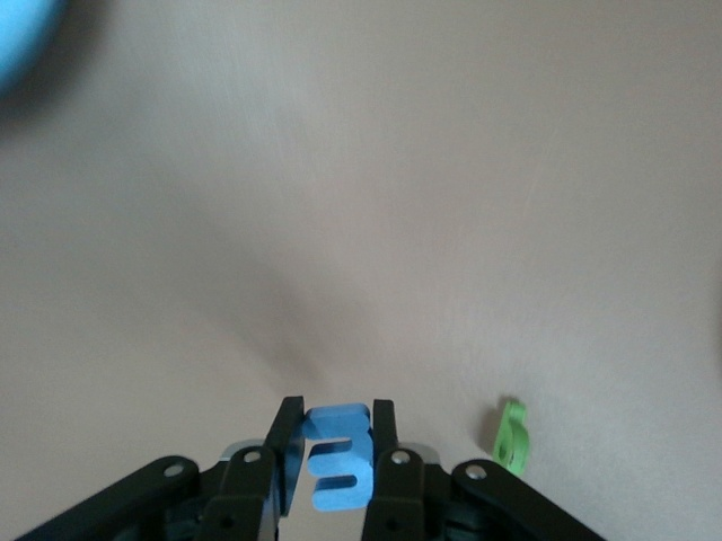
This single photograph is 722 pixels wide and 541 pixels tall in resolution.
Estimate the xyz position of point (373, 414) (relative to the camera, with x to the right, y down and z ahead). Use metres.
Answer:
(0.003, 0.046, 0.146)

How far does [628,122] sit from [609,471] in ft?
0.59

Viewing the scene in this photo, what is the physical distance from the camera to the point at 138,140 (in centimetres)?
21.3

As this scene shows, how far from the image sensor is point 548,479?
225 millimetres

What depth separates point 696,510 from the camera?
22.7cm

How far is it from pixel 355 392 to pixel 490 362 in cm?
7.0

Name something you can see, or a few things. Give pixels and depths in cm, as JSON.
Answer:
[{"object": "brown table mat", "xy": [394, 169], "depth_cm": 21.6}, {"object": "small green foam letter", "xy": [512, 435], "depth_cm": 20.6}]

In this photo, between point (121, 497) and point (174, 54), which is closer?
point (121, 497)

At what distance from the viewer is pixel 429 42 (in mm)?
213

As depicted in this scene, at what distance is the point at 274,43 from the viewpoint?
0.696 ft

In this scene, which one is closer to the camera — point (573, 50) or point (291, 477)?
point (291, 477)

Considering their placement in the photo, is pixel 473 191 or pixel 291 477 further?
pixel 473 191

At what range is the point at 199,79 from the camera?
8.36 inches

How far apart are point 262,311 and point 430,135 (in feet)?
0.40

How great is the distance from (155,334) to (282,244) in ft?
0.26

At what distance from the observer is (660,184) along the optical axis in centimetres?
21.8

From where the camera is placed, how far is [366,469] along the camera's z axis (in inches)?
5.94

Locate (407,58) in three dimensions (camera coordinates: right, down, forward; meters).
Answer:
(0.021, -0.107, 0.213)
